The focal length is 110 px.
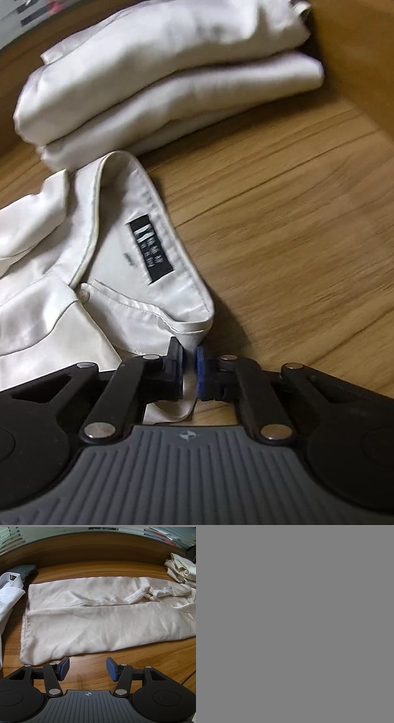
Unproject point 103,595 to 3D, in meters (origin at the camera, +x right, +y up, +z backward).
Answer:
(0.016, 0.078, -0.298)

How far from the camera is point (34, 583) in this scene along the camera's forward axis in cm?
33.1

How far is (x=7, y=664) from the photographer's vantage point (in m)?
0.191

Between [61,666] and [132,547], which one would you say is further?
[132,547]

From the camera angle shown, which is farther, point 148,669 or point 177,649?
point 177,649

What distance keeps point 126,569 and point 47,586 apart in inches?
11.16

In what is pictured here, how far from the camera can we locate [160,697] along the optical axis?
0.050m

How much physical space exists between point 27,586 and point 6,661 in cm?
26.0

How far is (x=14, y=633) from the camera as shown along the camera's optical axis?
232 millimetres

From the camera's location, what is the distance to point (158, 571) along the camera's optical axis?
0.402 metres

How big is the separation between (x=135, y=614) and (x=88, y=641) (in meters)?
0.134

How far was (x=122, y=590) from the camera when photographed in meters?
0.313

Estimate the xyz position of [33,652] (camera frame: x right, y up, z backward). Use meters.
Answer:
(-0.138, -0.059, -0.211)

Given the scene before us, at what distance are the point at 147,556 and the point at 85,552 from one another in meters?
0.274

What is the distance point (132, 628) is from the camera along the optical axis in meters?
0.252

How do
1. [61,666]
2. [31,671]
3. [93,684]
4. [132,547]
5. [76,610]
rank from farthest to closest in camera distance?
[132,547]
[76,610]
[93,684]
[61,666]
[31,671]

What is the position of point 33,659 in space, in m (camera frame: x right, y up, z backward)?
(-0.134, -0.072, -0.204)

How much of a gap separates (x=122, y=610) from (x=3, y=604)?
30.1cm

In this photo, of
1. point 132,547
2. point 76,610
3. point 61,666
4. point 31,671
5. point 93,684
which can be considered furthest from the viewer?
point 132,547

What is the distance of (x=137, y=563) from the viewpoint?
41.9 centimetres

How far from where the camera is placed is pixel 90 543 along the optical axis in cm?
35.8

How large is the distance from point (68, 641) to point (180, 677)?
27.5 cm
